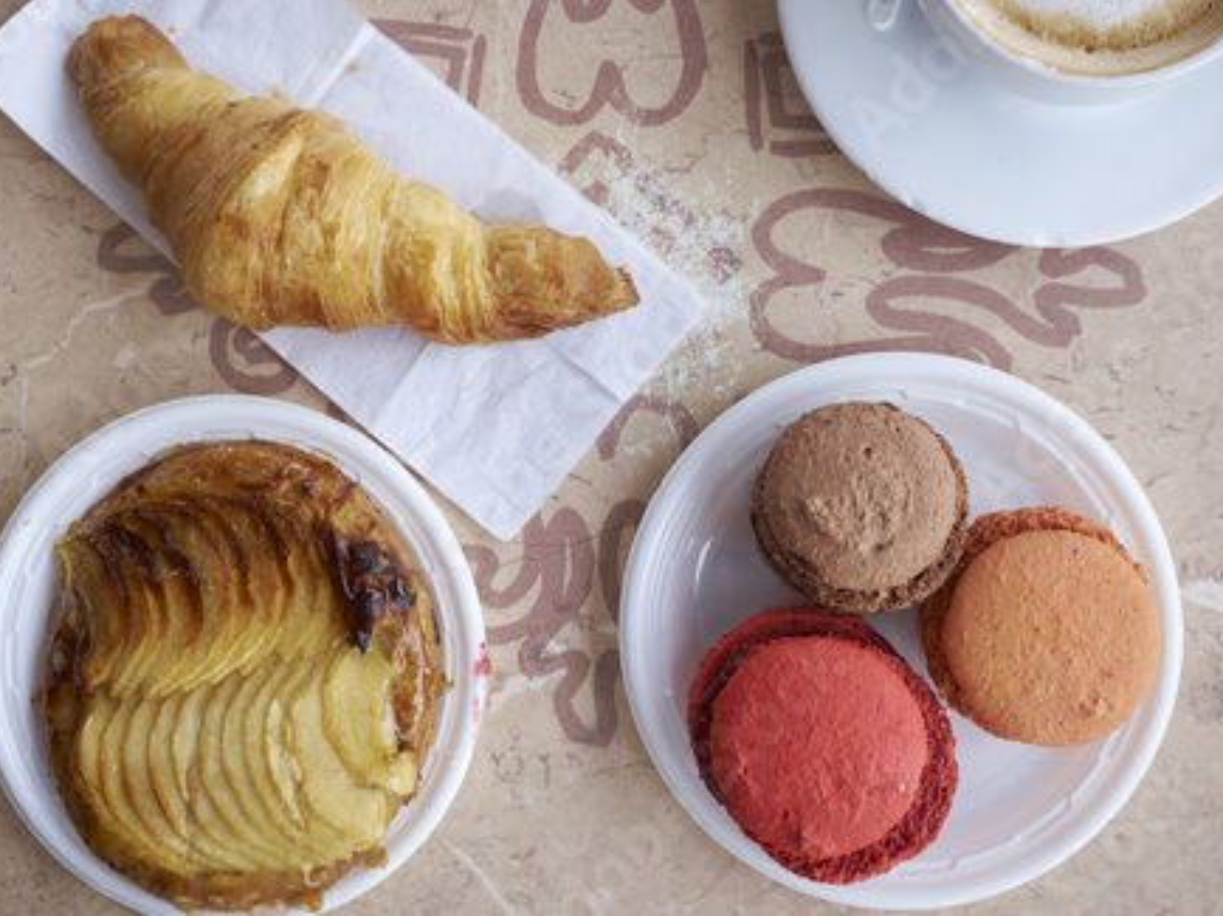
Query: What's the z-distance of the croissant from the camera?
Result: about 39.2 centimeters
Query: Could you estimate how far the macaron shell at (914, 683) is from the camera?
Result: about 39.9 centimeters
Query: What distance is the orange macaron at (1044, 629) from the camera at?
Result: about 39.1 centimeters
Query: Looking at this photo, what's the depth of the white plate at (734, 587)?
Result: about 42.3 centimeters
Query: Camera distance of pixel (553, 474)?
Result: about 42.2 centimeters
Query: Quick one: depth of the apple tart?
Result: about 40.9 centimeters
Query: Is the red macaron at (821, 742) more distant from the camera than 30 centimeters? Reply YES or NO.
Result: YES
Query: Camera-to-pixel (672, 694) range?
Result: about 41.9 centimeters
